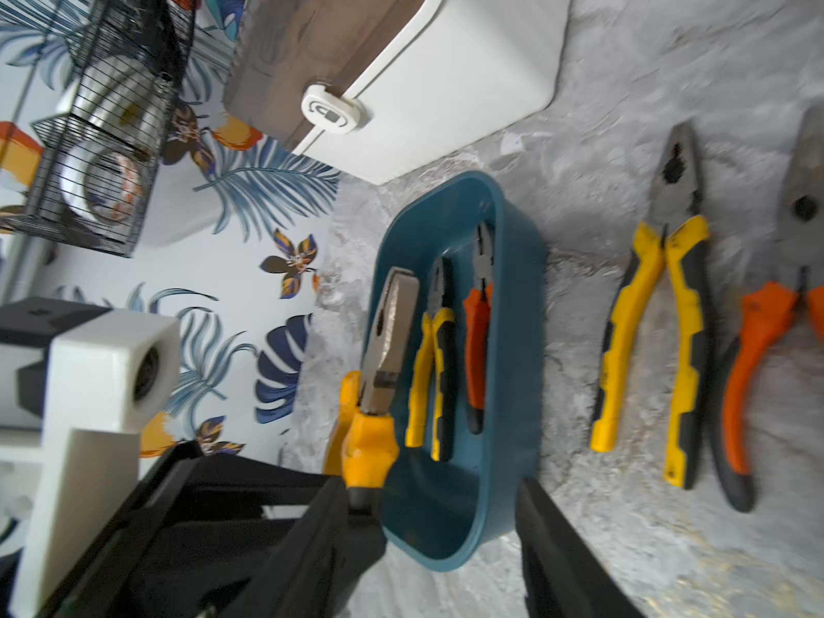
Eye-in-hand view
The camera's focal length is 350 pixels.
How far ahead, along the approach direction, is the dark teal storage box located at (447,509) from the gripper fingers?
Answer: about 0.115 m
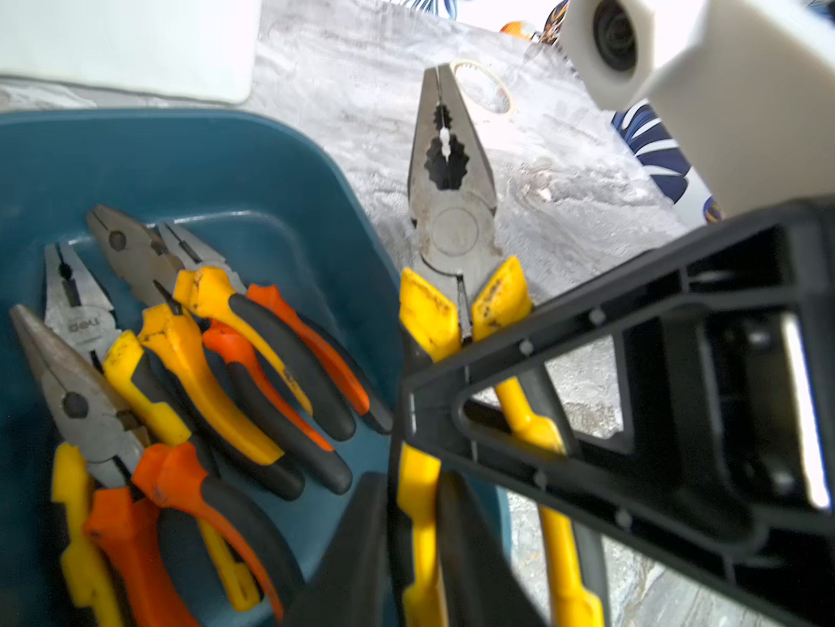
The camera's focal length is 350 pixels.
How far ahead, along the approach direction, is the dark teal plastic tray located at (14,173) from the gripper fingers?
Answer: about 0.087 m
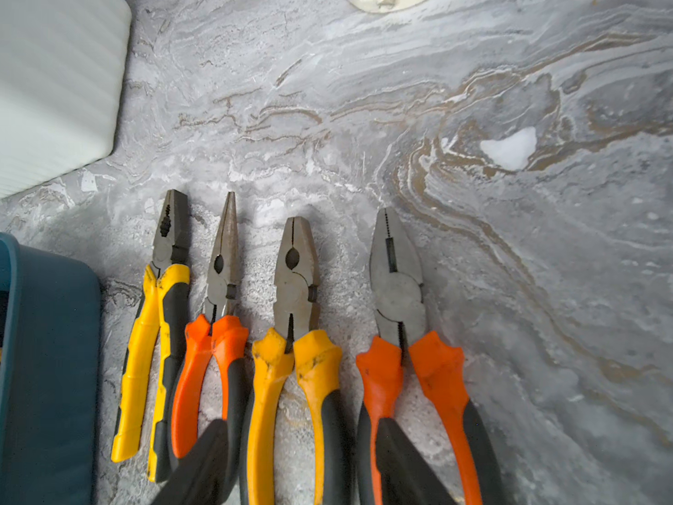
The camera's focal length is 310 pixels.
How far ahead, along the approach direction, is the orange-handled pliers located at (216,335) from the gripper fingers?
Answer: about 0.075 m
